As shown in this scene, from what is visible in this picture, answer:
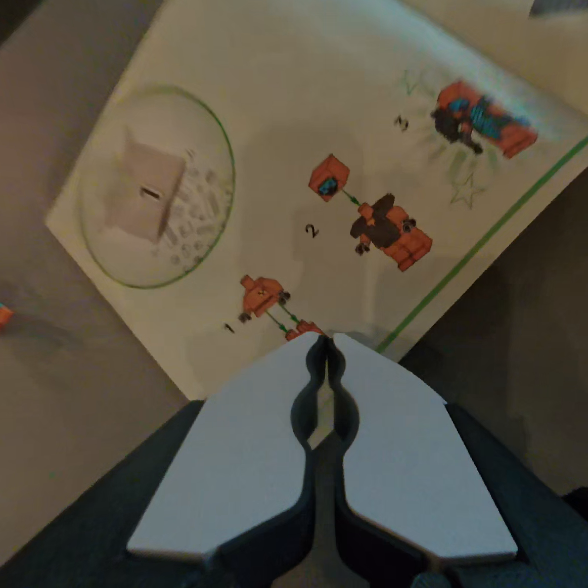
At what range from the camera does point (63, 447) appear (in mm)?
181

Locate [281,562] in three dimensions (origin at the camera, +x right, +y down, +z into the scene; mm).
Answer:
(-2, 48, 65)

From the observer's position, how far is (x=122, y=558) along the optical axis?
5.8 cm

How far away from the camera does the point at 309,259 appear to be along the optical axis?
0.164 meters

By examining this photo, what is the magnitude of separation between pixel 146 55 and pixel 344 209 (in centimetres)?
11.8

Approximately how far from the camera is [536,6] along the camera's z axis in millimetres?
190

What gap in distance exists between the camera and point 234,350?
0.553 feet

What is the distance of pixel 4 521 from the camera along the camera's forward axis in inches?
6.91

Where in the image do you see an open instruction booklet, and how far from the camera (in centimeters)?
(297, 91), 17.8 centimeters

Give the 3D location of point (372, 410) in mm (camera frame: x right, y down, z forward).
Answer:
(18, 27, 89)

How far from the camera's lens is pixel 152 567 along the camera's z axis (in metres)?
0.057

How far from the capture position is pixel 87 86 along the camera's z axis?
0.823 feet
